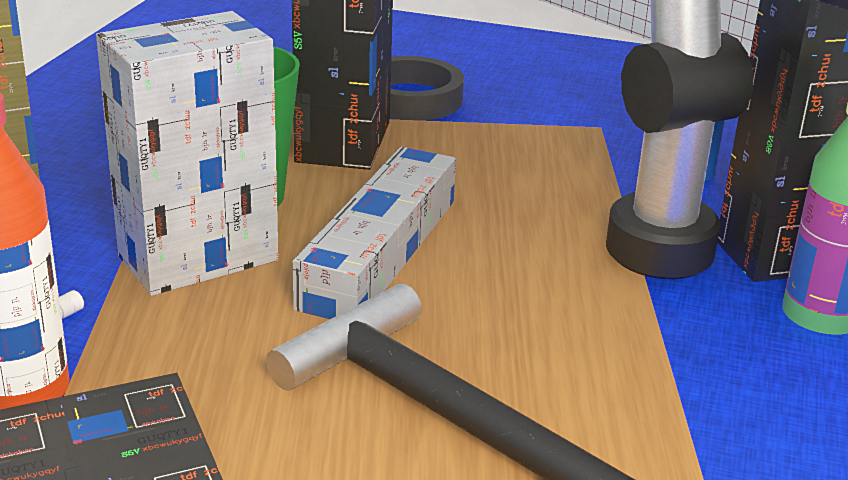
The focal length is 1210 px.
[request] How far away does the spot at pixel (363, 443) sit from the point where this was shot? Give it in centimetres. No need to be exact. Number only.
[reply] 70
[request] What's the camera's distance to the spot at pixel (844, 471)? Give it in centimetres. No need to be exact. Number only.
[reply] 69
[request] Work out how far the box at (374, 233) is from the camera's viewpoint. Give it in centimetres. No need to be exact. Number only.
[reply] 83
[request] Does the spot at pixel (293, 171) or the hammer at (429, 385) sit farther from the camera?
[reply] spot at pixel (293, 171)
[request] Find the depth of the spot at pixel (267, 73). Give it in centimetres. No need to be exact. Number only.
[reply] 79
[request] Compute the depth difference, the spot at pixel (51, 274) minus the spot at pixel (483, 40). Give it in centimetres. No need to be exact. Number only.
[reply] -59
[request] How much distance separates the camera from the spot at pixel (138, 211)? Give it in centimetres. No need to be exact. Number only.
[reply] 80
